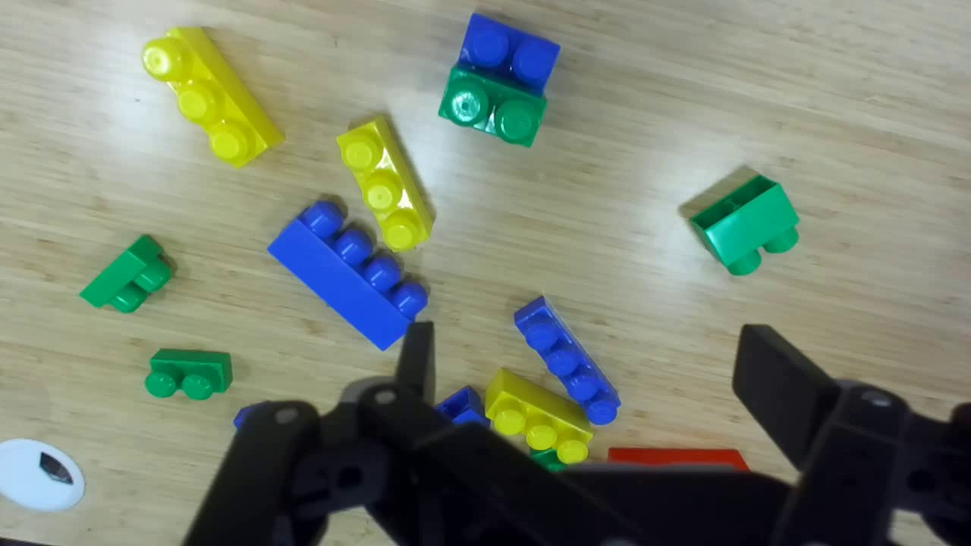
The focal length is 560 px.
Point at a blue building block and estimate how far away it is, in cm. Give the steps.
Pixel: (379, 302)
Opposite edges: (325, 302), (371, 252)
Span in pixels = √((371 − 325)² + (302 − 252)²) = 68 px
Real span ≈ 5.5 cm
Depth = focal length × real span ÷ span in pixels = 560 × 5.5 ÷ 68 = 45.3 cm
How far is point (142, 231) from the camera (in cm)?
46.0
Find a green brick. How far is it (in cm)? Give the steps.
Pixel: (490, 107)
Opposite edges: (445, 91), (540, 124)
Span in pixels = √((540 − 445)² + (124 − 91)²) = 101 px
Real span ≈ 6.0 cm
Depth = focal length × real span ÷ span in pixels = 560 × 6.0 ÷ 101 = 33.3 cm
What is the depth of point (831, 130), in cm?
43.2
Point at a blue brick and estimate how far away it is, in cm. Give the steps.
Pixel: (507, 54)
Opposite edges: (465, 38), (551, 71)
Span in pixels = √((551 − 465)² + (71 − 38)²) = 92 px
Real span ≈ 5.9 cm
Depth = focal length × real span ÷ span in pixels = 560 × 5.9 ÷ 92 = 35.9 cm
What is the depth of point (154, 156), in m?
0.44
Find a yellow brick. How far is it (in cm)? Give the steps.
Pixel: (372, 156)
Opposite edges: (358, 127), (416, 245)
Span in pixels = √((416 − 358)² + (245 − 127)²) = 131 px
Real span ≈ 9.1 cm
Depth = focal length × real span ÷ span in pixels = 560 × 9.1 ÷ 131 = 38.9 cm
